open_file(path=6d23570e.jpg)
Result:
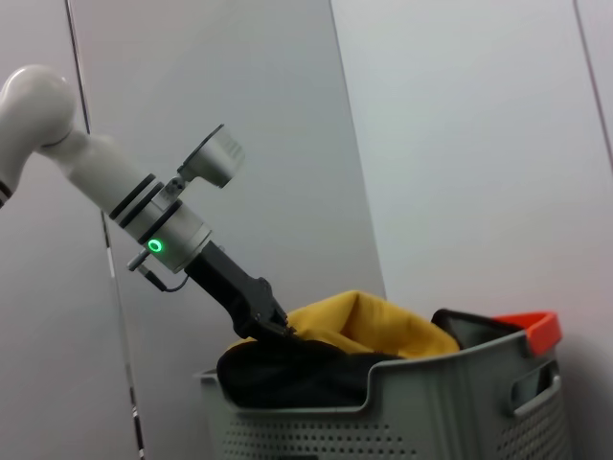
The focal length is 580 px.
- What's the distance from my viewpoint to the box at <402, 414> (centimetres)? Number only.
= 47.8
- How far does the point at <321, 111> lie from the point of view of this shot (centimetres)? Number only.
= 89.9
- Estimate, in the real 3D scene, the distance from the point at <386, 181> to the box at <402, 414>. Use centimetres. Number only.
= 45.8
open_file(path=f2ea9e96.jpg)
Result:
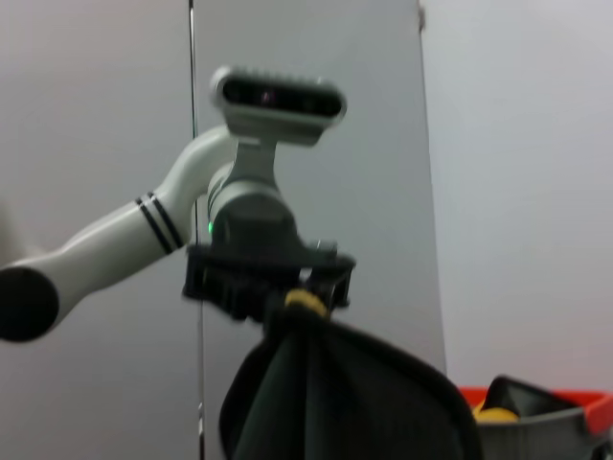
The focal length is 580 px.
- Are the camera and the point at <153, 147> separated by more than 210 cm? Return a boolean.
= False
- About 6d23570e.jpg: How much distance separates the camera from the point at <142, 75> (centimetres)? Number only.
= 80.9
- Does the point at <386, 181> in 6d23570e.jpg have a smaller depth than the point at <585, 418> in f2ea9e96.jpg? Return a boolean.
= False
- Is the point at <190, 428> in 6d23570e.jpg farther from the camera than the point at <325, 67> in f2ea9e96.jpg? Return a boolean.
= False
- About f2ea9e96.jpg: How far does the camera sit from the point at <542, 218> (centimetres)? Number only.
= 78.0
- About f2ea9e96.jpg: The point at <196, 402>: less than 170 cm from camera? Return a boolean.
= True
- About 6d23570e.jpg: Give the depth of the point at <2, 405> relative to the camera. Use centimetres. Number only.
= 69.8
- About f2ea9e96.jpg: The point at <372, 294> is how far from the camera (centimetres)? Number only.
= 91.9
